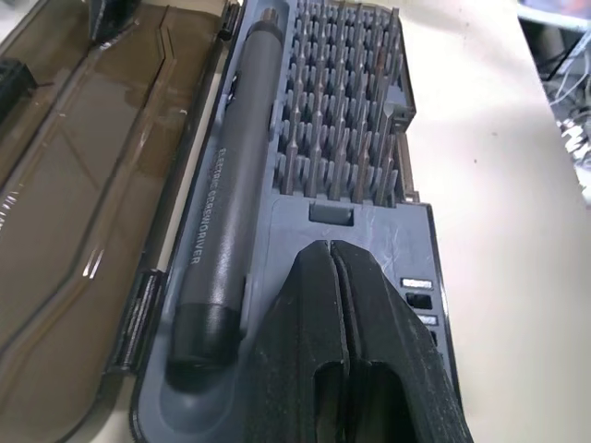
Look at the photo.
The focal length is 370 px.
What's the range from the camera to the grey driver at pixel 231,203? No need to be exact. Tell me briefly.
Around 102 mm.
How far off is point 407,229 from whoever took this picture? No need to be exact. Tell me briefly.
Approximately 113 mm.
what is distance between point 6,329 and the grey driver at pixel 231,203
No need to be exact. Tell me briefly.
Close to 67 mm.
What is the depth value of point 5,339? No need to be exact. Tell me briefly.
Maybe 92 mm.
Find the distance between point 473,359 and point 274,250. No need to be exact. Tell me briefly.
Around 72 mm, point to point.
